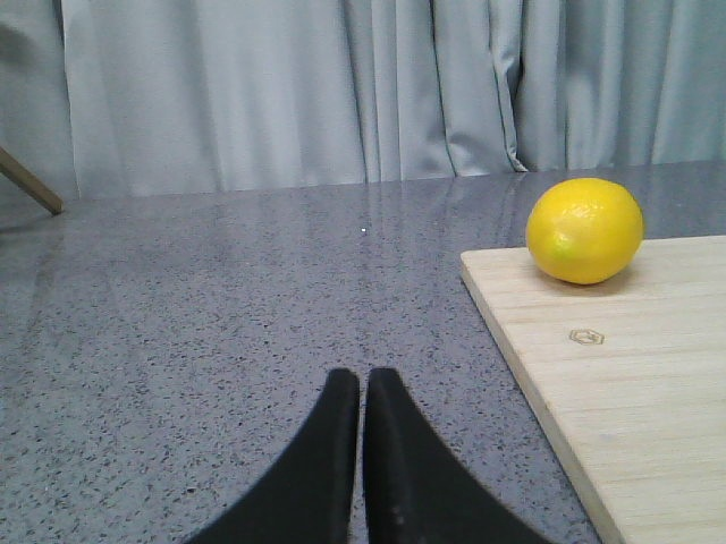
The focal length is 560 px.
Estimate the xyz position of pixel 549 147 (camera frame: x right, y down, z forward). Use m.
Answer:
(0.245, -0.134, 0.740)

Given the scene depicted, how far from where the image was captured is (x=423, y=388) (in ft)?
0.949

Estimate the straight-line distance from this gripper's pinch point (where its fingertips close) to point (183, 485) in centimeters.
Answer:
15.4

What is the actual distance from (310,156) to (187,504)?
54.1 centimetres

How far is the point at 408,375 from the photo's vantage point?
0.301 m

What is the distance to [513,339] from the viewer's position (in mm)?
295

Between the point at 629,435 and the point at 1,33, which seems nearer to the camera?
the point at 629,435

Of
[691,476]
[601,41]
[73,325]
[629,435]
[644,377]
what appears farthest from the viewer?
[601,41]

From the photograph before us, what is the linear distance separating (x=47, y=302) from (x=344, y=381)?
0.392 meters

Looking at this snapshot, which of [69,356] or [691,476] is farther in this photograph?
[69,356]

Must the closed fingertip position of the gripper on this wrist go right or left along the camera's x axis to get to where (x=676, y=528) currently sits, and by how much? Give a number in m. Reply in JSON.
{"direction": "right", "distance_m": 0.100}

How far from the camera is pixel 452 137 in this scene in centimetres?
73.3

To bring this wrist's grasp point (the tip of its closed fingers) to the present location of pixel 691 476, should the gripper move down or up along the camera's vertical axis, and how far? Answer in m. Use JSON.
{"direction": "down", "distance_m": 0.048}

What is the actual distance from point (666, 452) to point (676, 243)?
246 millimetres

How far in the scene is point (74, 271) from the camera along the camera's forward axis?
18.75 inches

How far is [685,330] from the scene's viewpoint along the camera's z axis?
29.6 cm

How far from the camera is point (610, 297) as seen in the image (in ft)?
1.101

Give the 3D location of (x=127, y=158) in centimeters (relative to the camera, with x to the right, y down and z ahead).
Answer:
(-29.3, -11.3, 69.9)

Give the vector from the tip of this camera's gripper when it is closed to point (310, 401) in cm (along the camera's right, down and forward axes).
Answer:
(-2.7, 4.4, 16.8)

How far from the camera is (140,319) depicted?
38.3 centimetres

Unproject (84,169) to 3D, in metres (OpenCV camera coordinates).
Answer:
(-0.347, -0.099, 0.700)

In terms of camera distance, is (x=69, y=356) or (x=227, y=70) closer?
(x=69, y=356)

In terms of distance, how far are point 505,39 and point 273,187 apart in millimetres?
339

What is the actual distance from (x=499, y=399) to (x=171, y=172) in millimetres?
559

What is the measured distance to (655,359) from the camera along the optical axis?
0.271m

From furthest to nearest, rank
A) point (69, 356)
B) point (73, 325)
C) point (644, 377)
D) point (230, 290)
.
point (230, 290) > point (73, 325) > point (69, 356) > point (644, 377)

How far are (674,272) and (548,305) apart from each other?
0.332 feet
